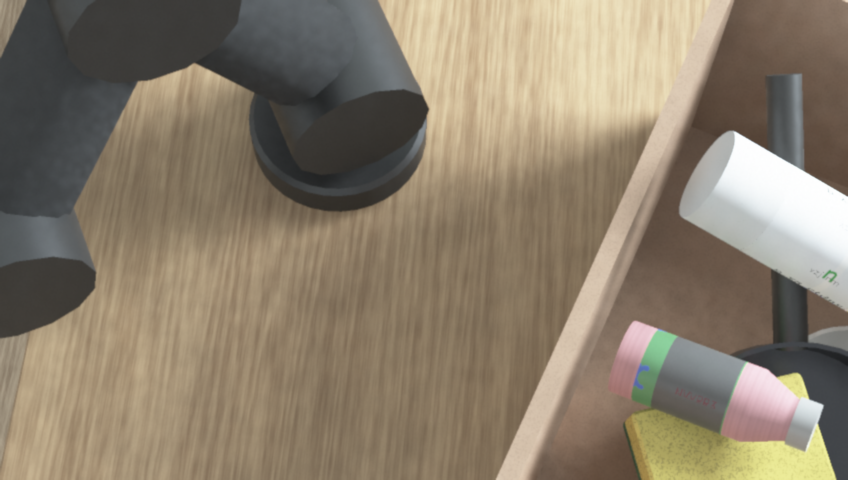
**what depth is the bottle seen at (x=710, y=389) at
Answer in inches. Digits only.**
34.7

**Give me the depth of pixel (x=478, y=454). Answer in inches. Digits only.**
42.0

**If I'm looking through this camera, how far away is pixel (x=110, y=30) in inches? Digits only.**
33.0

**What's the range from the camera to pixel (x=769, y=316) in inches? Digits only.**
43.6

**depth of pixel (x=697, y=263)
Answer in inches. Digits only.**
44.3

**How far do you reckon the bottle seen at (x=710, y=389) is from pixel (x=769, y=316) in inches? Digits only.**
9.7

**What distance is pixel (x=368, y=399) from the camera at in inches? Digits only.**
42.6

